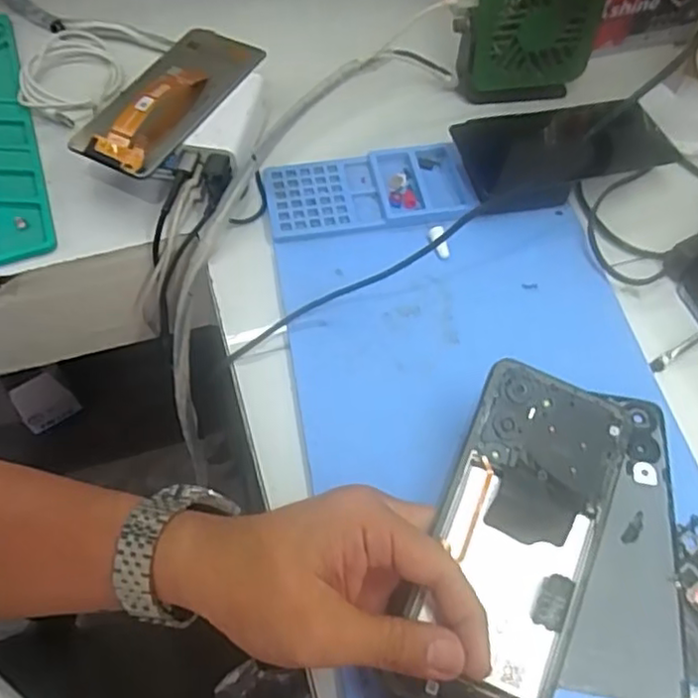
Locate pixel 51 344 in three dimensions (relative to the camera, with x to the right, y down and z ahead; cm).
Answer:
(-23.5, -0.4, 51.1)

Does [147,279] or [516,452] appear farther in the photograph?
[147,279]

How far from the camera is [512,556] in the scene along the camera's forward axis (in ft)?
1.01

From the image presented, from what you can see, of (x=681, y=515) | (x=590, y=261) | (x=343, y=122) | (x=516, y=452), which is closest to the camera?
(x=516, y=452)

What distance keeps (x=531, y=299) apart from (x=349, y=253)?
0.415 ft

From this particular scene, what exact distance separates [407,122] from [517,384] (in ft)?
0.95

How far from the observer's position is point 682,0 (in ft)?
1.83

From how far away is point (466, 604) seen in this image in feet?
0.93

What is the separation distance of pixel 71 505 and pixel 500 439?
218 mm

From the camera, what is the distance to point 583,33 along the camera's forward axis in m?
0.50

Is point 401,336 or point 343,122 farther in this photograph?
point 343,122

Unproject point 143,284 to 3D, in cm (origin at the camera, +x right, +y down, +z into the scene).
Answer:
(-15.3, -4.8, 48.1)

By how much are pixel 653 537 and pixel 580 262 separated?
189mm

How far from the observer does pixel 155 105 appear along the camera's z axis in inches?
17.64

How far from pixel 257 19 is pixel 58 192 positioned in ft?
1.01

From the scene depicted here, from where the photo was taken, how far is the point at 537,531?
31.1 cm

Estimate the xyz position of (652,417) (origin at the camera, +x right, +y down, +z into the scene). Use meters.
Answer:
(0.181, 0.041, 0.391)

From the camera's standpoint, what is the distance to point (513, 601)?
30.5 centimetres

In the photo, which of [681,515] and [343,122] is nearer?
[681,515]

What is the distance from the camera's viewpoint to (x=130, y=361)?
1184mm

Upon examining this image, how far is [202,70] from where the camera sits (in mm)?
480

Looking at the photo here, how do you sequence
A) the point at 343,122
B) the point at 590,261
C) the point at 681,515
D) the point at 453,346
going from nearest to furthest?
the point at 681,515, the point at 453,346, the point at 590,261, the point at 343,122

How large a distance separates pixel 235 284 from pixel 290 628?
258mm
